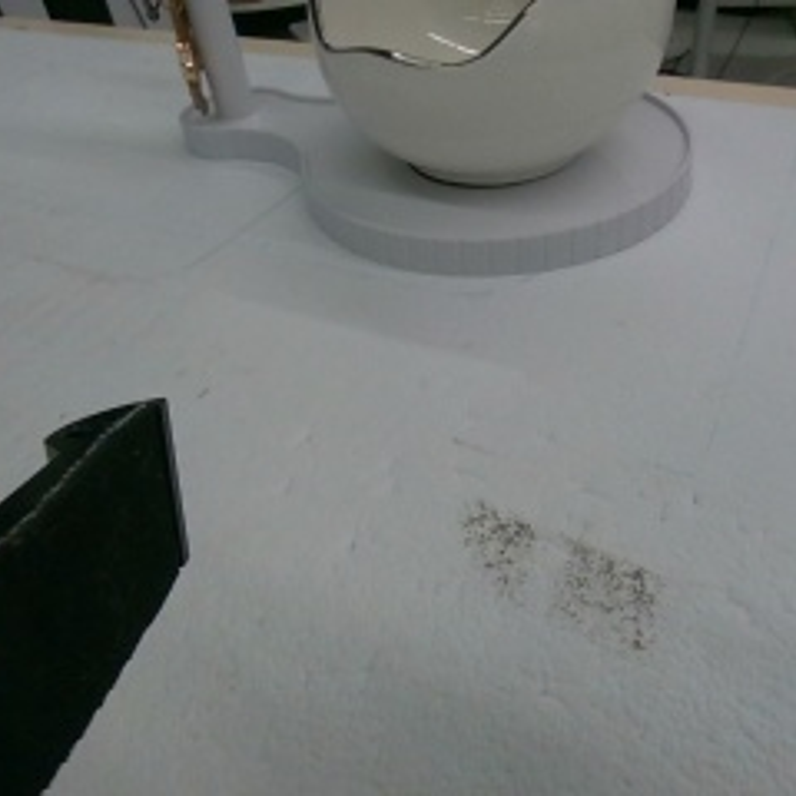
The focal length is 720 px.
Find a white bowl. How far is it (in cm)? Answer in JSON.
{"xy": [485, 87], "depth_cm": 23.2}
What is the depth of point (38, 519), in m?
0.065
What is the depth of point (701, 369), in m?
0.218
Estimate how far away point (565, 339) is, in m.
0.234
